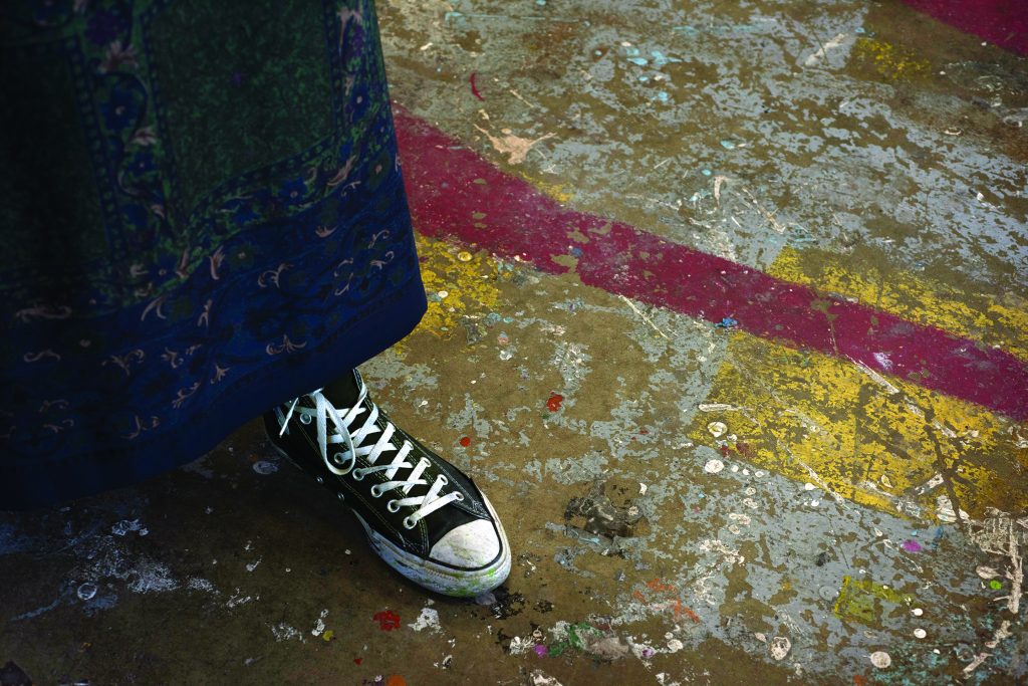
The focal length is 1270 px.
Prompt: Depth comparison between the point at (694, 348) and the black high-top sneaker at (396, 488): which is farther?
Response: the point at (694, 348)

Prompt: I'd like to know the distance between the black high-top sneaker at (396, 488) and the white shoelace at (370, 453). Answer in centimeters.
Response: 3.8 cm

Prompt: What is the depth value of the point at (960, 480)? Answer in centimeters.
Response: 117.3 cm

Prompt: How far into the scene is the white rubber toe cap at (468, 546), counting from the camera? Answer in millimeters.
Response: 1043 mm

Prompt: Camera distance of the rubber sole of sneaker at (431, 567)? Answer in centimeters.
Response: 104.9 cm

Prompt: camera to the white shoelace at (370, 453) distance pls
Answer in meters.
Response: 1.074 m

